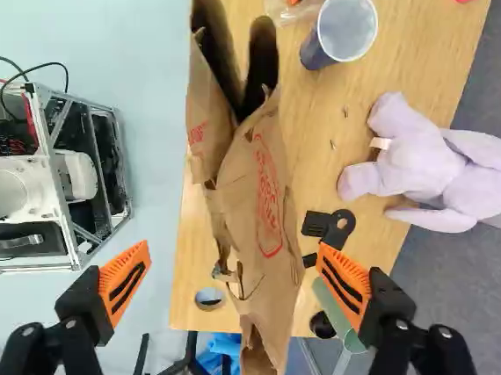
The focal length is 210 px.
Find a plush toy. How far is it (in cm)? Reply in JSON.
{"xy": [422, 166], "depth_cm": 37.2}
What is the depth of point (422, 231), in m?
0.548
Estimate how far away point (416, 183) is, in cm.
39.2
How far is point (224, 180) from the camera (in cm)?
17.2
